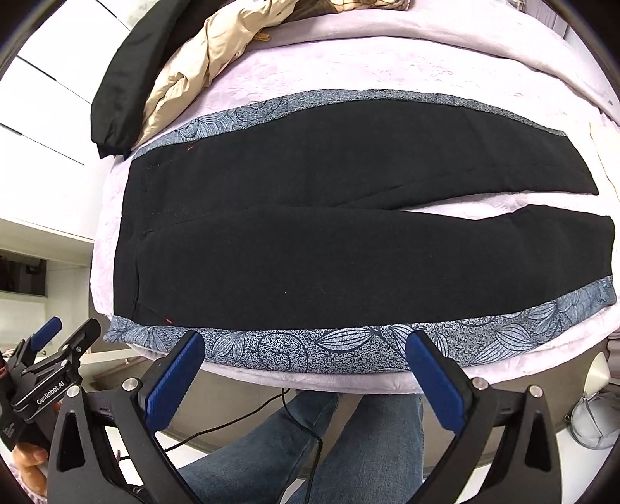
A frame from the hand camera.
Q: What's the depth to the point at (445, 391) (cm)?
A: Roughly 6.8cm.
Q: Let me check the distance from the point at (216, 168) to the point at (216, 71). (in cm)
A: Roughly 24.8cm.
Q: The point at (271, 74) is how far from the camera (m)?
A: Roughly 0.334m.
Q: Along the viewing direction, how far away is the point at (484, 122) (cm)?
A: Roughly 21.0cm.
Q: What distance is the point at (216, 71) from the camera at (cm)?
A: Roughly 32.7cm.
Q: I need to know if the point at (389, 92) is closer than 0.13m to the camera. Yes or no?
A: No.
